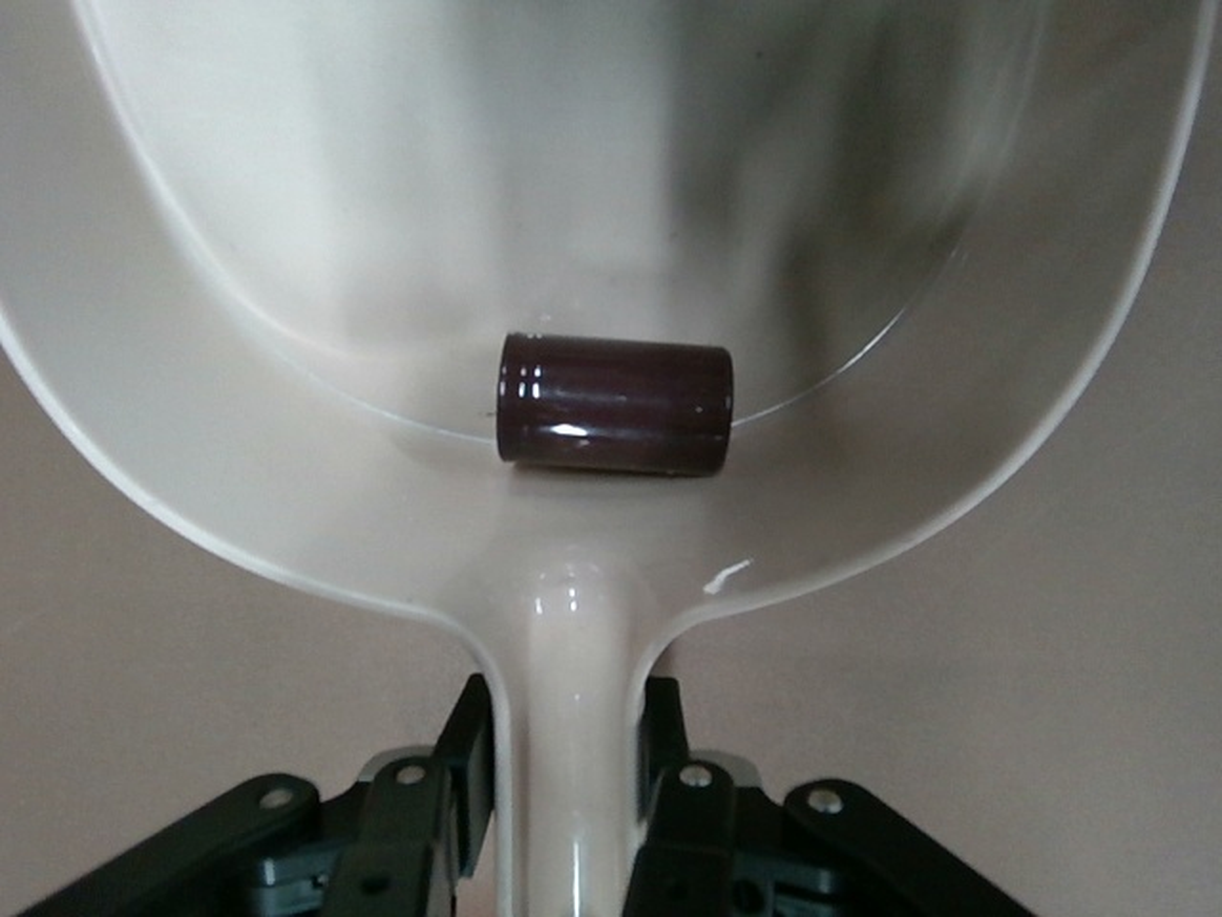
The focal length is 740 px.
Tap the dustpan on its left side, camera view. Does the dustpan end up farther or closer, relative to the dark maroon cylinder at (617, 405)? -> closer
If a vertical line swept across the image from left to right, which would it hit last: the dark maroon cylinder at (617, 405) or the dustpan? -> the dark maroon cylinder
